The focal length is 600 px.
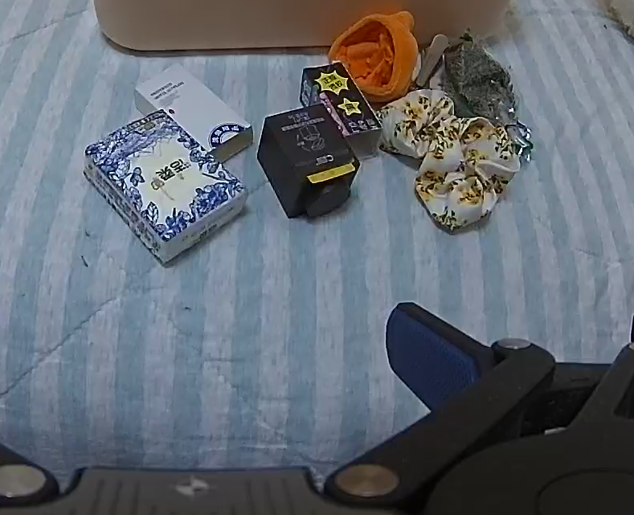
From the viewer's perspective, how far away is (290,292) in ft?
0.885

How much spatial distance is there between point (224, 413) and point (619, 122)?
324 mm

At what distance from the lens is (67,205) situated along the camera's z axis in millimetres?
262

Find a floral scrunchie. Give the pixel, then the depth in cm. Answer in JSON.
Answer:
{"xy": [456, 152], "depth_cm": 29.6}

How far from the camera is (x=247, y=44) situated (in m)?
0.343

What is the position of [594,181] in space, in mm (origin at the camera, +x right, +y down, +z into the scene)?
(174, -39, 343)

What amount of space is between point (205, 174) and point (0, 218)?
9.9 centimetres

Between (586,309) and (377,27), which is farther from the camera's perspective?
(377,27)

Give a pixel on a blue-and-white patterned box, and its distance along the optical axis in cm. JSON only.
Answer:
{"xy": [162, 189], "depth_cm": 25.4}

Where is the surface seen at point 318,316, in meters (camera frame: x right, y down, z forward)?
(0.001, 0.026, 0.268)

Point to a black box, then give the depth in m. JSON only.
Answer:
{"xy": [308, 161], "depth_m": 0.271}

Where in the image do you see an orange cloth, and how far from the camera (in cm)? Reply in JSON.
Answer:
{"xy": [376, 51], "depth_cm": 33.9}

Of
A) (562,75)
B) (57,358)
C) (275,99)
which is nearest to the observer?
(57,358)

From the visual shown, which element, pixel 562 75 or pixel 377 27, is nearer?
pixel 377 27

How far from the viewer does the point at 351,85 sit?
1.017 feet

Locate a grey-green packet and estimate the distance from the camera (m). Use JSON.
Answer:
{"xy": [476, 75], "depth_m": 0.333}

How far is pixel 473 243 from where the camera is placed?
0.302 m

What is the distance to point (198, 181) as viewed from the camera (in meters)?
0.261

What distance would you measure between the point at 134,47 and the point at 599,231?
29.6 centimetres

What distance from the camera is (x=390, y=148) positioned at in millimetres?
316

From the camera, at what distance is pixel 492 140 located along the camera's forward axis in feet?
0.984

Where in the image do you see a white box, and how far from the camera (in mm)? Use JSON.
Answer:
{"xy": [191, 112], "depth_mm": 290}

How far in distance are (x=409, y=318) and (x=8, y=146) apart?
0.233 m
